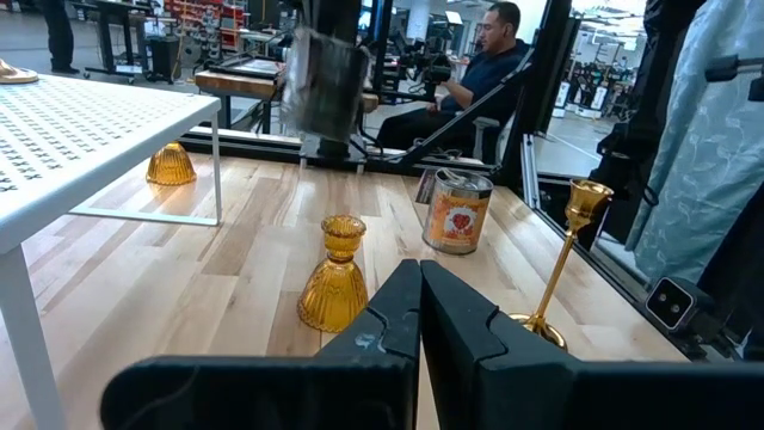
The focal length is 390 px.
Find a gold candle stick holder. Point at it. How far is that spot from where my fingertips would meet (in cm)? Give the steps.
Where the fingertips would meet: at (420, 285), depth ≈ 11.0 cm
Gold candle stick holder: at (336, 298), depth ≈ 34.8 cm
Ahead = object depth − fingertip depth = 34.8 − 11.0 = 23.8 cm
Right of the fingertips ≈ -5.4 cm
Down from the fingertips ≈ 5.3 cm
Straight-line distance = √(ahead² + right² + down²) = √(23.8² + (-5.4)² + 5.3²) = 25.0 cm
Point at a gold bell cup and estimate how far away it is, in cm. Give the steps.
Position in the image: (171, 167)
Opposite edges: (147, 173), (189, 159)
Size in the image = √((189 − 147)² + (173 − 159)²) = 44 px
Physical size ≈ 6.3 cm
Distance = focal length × physical size ÷ size in the image = 390 × 6.3 ÷ 44 = 55.8 cm
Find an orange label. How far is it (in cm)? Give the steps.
Position in the image: (457, 213)
Opposite edges: (432, 215), (481, 223)
Size in the image = √((481 − 432)² + (223 − 215)²) = 50 px
Physical size ≈ 6.3 cm
Distance = focal length × physical size ÷ size in the image = 390 × 6.3 ÷ 50 = 49.1 cm
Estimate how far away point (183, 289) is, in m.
0.368
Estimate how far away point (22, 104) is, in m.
0.293
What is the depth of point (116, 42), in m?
3.496
